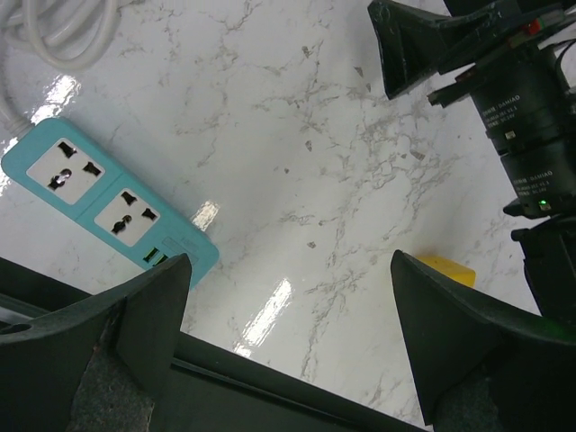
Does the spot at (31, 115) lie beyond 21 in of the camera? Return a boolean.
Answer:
False
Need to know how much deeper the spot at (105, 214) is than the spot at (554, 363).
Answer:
7.7 in.
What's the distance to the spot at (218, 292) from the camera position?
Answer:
13.5 in.
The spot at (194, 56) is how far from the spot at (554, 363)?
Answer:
11.7 in.
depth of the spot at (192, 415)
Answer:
14.1 in.
